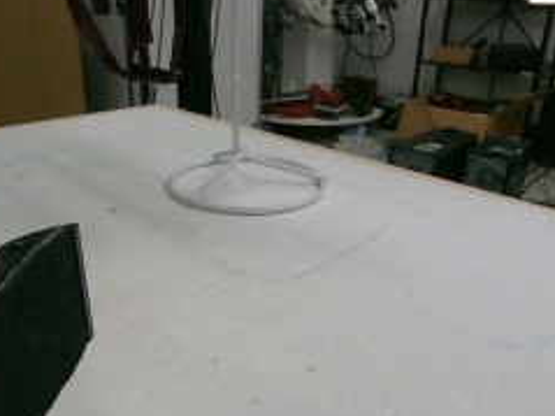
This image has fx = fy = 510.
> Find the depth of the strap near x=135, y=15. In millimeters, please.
285
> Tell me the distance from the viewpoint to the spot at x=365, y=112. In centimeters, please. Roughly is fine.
323
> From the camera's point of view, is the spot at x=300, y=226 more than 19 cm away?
yes
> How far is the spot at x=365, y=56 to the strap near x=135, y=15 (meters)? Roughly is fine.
3.36
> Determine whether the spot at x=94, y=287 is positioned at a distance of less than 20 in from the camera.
yes
